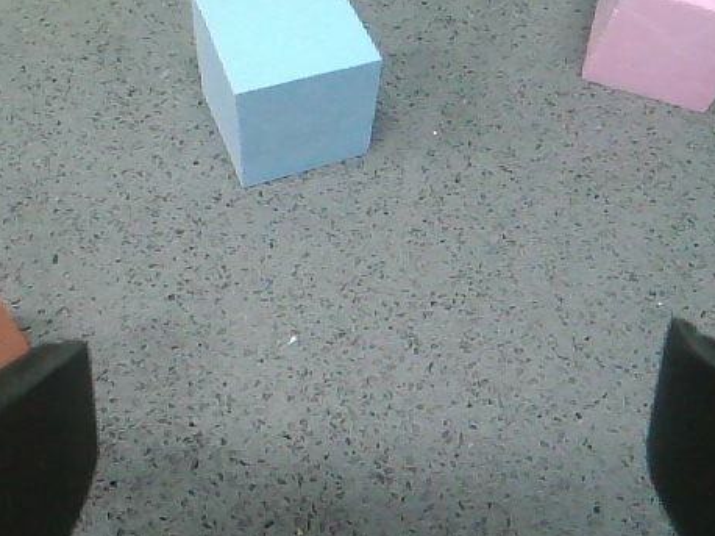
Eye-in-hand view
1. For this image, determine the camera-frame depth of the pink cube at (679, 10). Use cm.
32.7
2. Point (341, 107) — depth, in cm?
30.6
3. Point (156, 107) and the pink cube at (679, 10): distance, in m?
0.237
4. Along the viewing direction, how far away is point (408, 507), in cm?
27.0
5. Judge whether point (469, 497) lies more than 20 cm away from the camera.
yes
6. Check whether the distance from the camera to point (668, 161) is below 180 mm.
no
